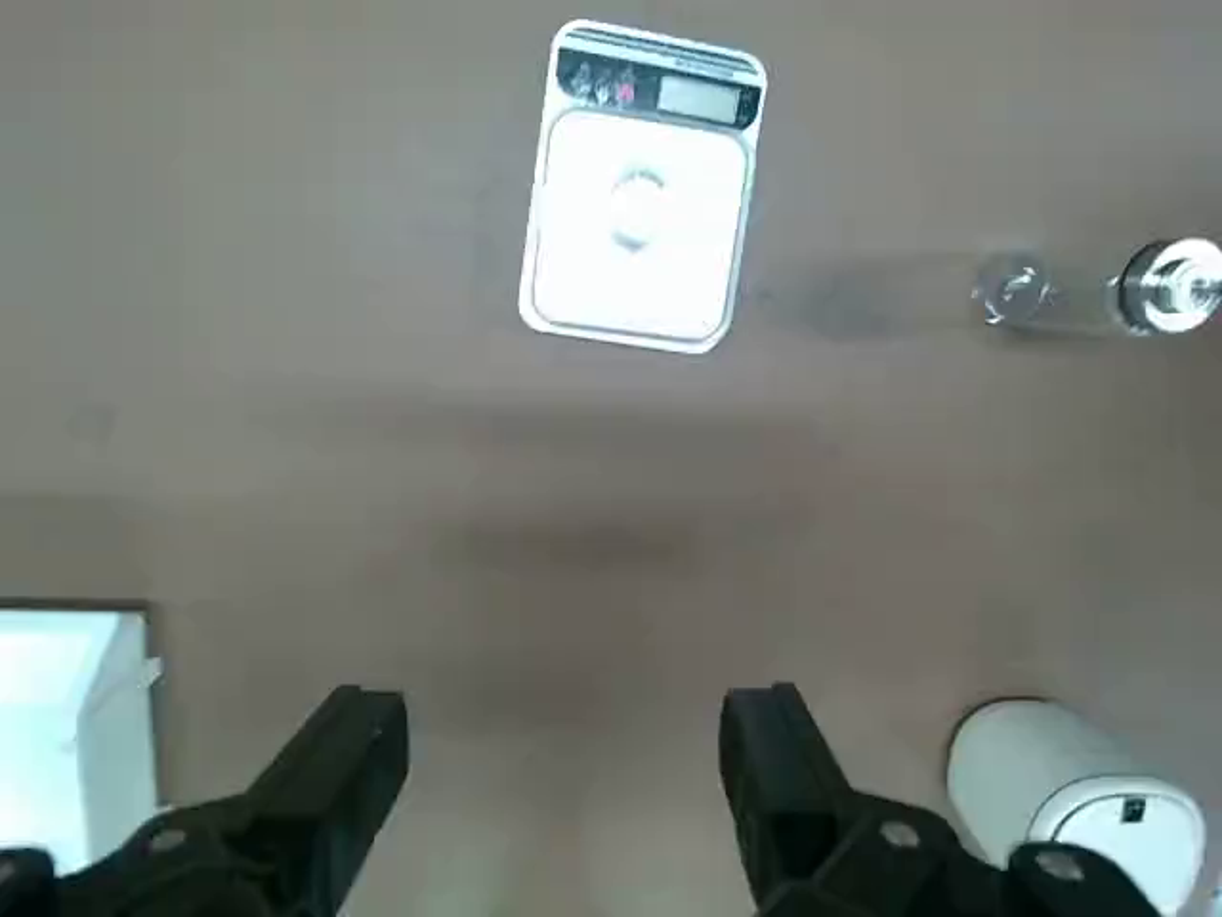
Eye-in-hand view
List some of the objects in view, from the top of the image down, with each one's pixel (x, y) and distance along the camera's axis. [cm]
1. white digital scale: [644, 167]; 49.9 cm
2. clear glass bottle: [1171, 287]; 40.6 cm
3. white cylindrical container: [1018, 772]; 57.6 cm

